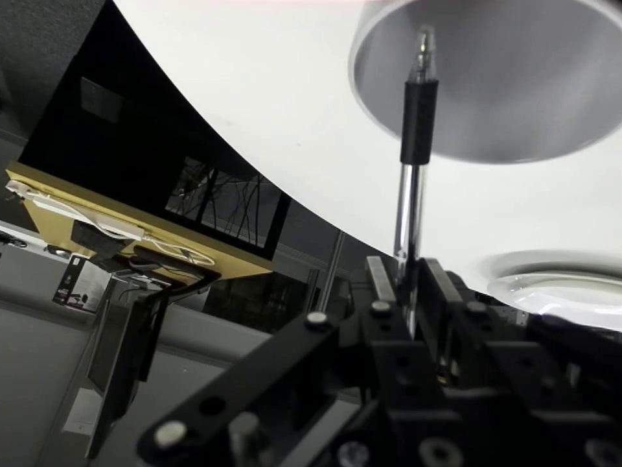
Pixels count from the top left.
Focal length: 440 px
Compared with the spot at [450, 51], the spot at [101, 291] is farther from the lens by 2.059 meters.
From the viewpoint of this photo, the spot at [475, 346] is 0.106 meters away.
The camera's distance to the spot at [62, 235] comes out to 1.597 meters.
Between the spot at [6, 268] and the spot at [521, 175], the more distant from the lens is the spot at [6, 268].
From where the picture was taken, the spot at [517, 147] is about 0.170 meters away.
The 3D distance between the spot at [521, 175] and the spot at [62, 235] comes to 1.624 meters.
